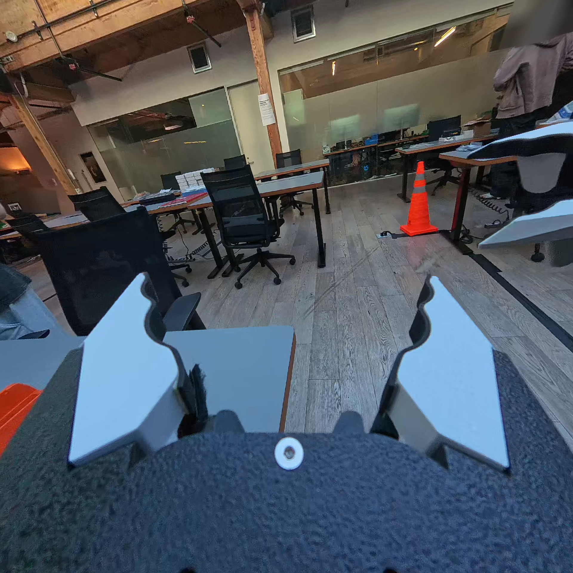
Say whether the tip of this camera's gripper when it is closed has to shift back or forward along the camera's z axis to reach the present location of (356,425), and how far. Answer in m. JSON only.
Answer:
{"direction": "back", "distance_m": 0.094}

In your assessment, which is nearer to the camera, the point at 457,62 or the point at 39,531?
the point at 39,531

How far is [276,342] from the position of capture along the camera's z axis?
533mm

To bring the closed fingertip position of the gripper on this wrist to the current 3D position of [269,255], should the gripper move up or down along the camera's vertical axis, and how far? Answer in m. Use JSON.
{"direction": "up", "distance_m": 0.299}

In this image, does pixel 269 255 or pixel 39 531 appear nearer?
pixel 39 531

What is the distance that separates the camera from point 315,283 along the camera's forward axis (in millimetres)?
2188

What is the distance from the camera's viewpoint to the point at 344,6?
166.87 inches

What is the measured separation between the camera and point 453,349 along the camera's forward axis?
3.08 inches

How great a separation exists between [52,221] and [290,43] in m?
5.136

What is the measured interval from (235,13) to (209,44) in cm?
86.5

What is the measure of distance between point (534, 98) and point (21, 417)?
4.285 meters

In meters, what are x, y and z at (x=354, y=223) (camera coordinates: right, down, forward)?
(0.952, -0.889, 3.370)

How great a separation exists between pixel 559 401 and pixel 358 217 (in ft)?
9.762

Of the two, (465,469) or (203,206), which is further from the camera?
(203,206)

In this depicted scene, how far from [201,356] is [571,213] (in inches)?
22.40

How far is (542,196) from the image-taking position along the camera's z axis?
1690mm

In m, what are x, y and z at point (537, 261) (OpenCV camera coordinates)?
(1.917, -0.188, 1.839)

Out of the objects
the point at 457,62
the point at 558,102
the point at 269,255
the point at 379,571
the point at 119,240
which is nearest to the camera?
the point at 379,571

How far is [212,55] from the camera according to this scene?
485.1 centimetres

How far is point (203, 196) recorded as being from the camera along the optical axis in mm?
2485

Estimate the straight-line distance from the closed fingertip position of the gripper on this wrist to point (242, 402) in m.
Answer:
0.352

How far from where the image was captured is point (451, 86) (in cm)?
469.6

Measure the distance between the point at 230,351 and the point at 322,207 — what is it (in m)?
4.305

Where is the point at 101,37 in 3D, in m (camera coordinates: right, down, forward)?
(-3.065, -4.111, 3.973)

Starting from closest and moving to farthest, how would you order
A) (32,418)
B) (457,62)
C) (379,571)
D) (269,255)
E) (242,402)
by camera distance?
(379,571) < (32,418) < (242,402) < (269,255) < (457,62)

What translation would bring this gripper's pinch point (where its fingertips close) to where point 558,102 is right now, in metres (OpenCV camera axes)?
(3.187, -2.135, 2.661)

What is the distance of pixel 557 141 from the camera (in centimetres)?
20.3
